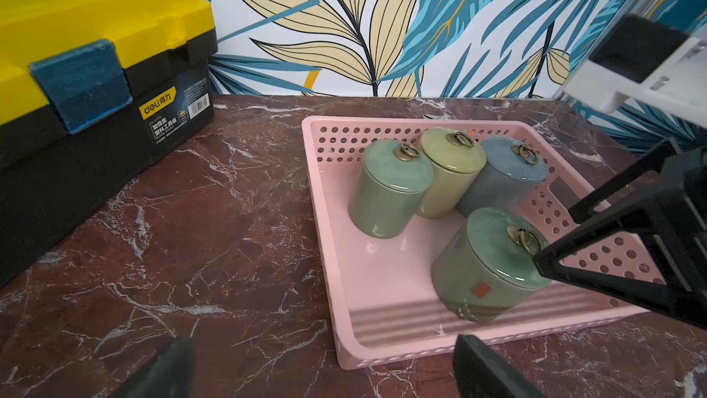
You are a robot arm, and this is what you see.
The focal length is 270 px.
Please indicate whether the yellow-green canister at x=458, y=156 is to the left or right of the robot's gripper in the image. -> Right
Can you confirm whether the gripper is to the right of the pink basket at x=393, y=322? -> No
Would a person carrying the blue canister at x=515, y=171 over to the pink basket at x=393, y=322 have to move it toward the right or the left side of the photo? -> Left
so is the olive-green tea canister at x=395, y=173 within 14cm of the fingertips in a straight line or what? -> No
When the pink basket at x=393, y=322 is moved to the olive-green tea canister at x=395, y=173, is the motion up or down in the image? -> Up
